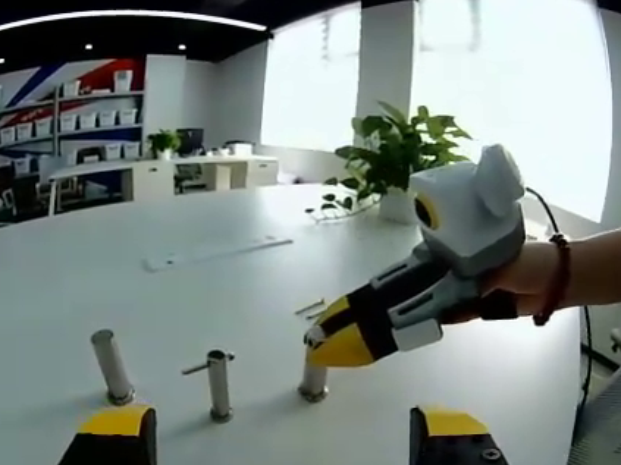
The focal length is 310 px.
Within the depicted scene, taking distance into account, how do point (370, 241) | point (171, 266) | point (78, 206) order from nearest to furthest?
point (171, 266)
point (370, 241)
point (78, 206)

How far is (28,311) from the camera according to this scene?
10.92 inches

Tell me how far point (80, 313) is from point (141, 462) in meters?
0.342

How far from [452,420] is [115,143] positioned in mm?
5241

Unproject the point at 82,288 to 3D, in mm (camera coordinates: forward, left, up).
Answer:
(359, 328, -71)

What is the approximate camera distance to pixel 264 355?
0.289 metres

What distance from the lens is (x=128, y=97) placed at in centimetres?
411.5

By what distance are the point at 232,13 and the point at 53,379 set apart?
485.2 centimetres

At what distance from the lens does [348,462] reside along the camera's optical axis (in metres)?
0.177

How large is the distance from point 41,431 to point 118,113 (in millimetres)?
5173

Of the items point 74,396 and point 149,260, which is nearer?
point 74,396

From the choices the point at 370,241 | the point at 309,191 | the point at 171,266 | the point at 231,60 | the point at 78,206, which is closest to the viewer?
the point at 171,266

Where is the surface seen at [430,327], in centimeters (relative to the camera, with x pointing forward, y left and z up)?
(18.7, -8.0, -5.9)

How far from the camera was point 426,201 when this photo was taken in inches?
7.58

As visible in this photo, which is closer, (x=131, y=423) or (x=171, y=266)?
(x=131, y=423)

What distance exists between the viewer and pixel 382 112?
2763 mm

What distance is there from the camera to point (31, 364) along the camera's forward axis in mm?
198

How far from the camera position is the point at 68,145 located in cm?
353.3

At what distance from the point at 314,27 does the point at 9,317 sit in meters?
4.315

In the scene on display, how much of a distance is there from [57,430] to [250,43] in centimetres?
544.1

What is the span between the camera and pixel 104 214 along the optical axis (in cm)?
74.7

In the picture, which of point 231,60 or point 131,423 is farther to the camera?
point 231,60

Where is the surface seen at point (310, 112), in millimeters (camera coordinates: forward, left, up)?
(3755, -30, 1531)
